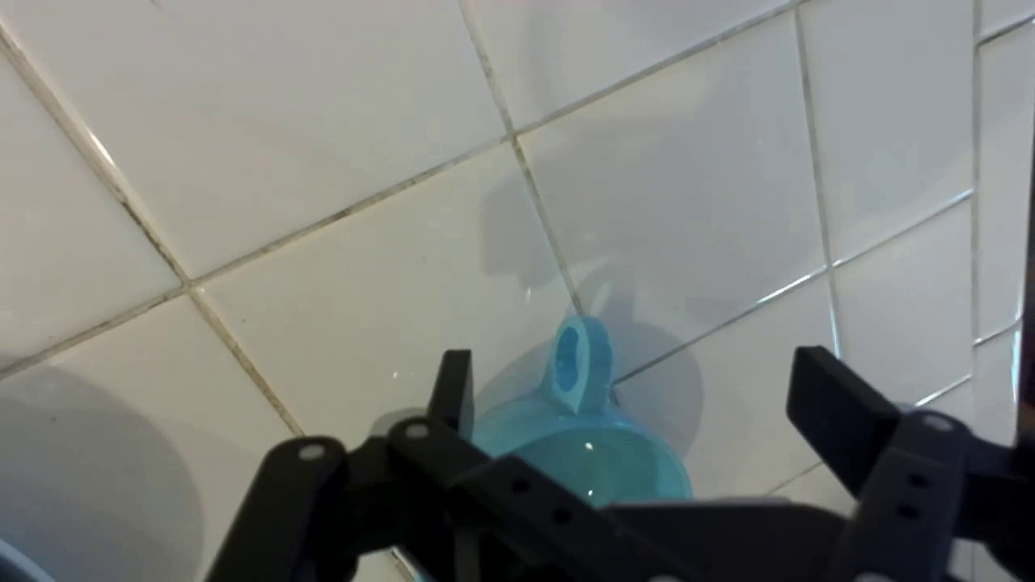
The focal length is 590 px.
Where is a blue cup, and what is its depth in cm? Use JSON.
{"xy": [562, 427], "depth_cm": 22.4}
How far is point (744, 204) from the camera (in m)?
0.235
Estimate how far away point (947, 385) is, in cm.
31.7
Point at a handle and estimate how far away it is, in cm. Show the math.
Position in the image: (580, 358)
Edges: (576, 413), (584, 316)
Span in the image = sqrt((584 - 576)^2 + (413 - 316)^2) = 97 px
Actual span: about 3.7 cm
Depth = focal length * actual span / span in the image = 590 * 3.7 / 97 = 22.5 cm
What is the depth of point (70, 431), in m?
0.190
